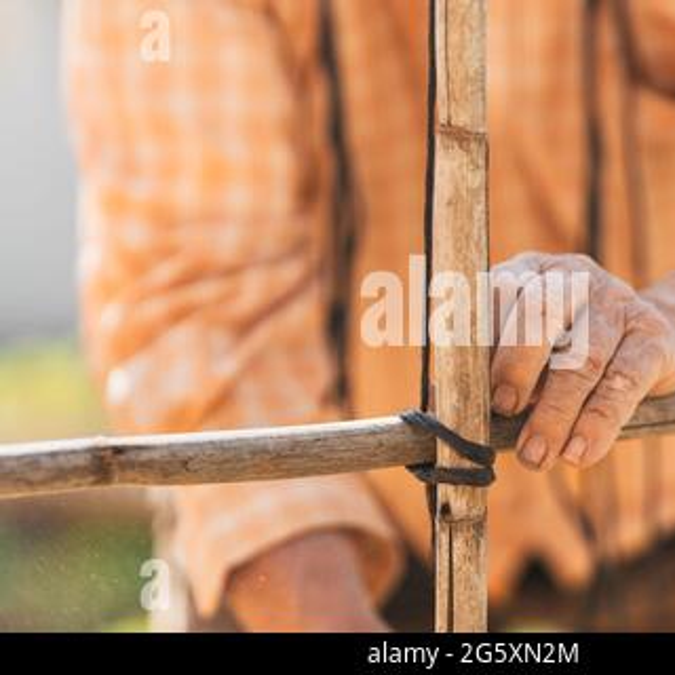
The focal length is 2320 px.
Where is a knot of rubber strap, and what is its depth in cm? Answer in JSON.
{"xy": [460, 448], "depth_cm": 106.4}
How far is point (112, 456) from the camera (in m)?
1.020
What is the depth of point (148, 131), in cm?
135.7
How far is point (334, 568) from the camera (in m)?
1.276
